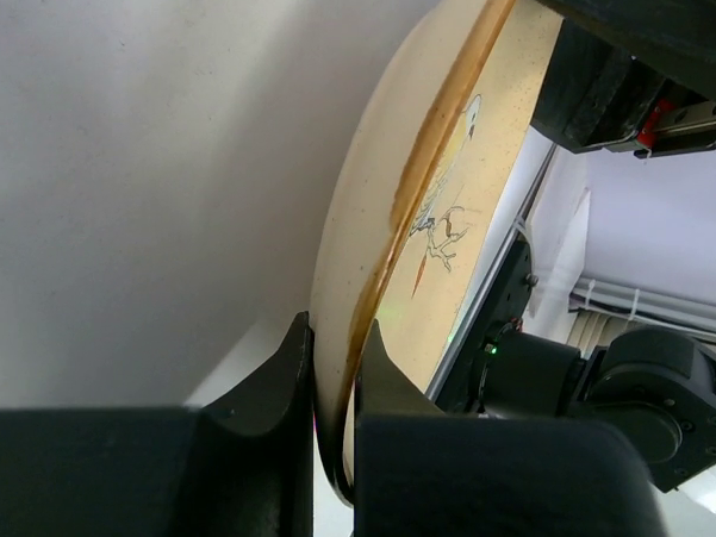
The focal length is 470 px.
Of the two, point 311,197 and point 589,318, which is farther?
point 589,318

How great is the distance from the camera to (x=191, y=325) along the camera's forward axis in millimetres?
128

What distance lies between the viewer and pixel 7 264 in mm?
89

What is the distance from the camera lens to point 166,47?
0.105 m

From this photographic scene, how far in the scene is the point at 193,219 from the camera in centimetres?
12.1

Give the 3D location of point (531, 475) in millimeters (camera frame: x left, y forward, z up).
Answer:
(-12, 31, -14)

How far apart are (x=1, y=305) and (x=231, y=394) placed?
0.162 feet

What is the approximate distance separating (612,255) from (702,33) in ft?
1.727

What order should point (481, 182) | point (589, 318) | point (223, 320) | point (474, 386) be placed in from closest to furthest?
point (223, 320)
point (481, 182)
point (474, 386)
point (589, 318)

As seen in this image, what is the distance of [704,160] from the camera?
440 millimetres

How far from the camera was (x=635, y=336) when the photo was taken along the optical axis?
28.4 cm

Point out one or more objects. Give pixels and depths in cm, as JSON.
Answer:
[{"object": "plate", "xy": [456, 158], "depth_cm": 19.2}]

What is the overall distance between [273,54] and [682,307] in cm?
59.9

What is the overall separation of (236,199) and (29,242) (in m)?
0.052

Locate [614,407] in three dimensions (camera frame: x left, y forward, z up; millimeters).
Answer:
(-142, 255, -77)

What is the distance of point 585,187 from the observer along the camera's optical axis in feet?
1.689

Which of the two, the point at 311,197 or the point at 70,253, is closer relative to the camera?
the point at 70,253

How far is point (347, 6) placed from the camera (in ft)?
0.491
